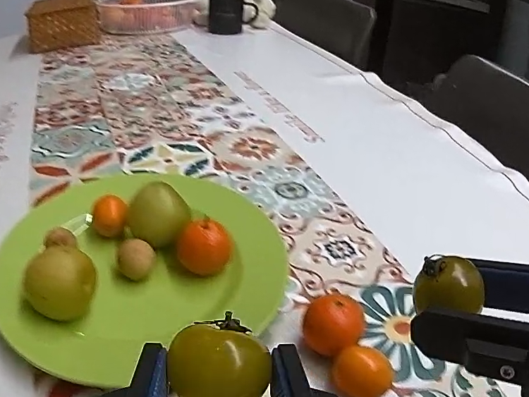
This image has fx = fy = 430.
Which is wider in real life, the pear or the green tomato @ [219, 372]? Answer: the pear
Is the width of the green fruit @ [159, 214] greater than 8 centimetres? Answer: nope
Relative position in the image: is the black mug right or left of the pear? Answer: right
